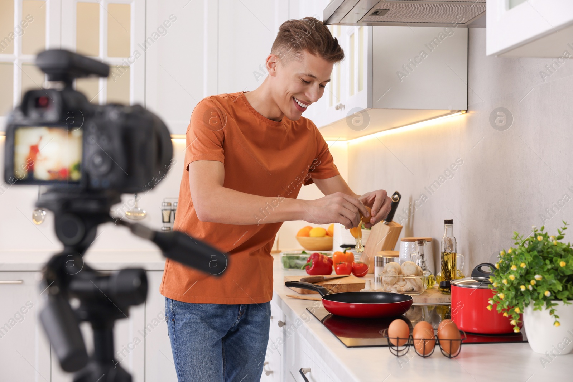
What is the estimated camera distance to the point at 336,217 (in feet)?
3.39

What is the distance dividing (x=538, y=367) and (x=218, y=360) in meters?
0.74

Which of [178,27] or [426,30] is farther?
[178,27]

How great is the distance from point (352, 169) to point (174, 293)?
182 cm

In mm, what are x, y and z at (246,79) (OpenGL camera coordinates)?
(-219, 617, -2678)

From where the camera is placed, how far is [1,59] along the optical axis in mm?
2480

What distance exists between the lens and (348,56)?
5.94 ft

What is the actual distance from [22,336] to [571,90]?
2405 mm

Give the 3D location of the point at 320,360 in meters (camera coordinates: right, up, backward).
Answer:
(0.08, -0.38, -1.08)

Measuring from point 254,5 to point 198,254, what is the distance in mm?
2704

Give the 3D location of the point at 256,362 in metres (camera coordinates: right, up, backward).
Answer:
(-0.08, -0.47, -1.32)

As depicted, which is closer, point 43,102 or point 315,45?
point 43,102

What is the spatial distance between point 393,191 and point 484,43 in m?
0.88

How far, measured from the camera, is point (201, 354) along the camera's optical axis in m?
1.19

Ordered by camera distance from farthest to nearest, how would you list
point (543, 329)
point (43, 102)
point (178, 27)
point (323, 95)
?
point (178, 27), point (323, 95), point (543, 329), point (43, 102)

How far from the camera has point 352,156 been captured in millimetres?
2838

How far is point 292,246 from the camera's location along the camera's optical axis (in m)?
3.00

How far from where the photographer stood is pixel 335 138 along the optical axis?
2826mm

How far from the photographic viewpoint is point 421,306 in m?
1.29

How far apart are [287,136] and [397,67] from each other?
0.43 metres

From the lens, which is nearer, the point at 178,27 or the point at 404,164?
the point at 404,164

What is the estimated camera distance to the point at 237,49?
2.74m

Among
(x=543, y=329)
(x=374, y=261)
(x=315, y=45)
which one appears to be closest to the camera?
(x=543, y=329)
